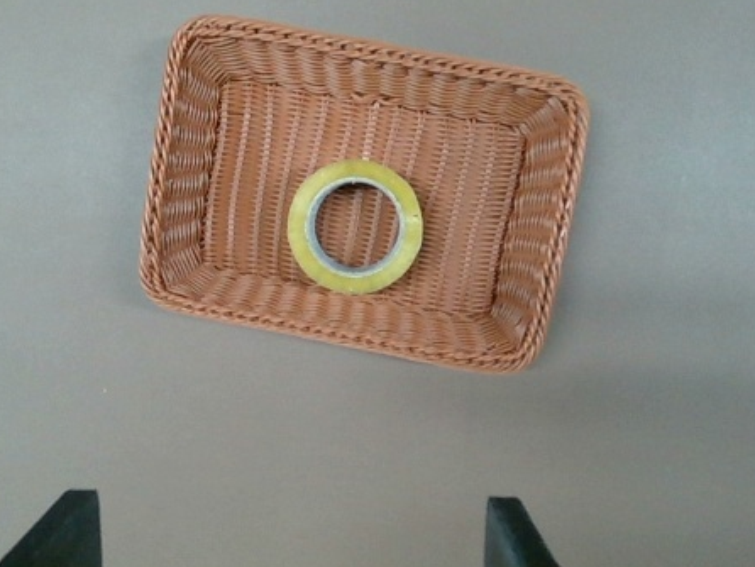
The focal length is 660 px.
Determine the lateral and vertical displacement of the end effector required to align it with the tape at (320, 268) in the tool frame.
It's 0.3 centimeters to the left and 4.1 centimeters up in the gripper's frame.
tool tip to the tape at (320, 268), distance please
I estimate 41.2 centimeters.
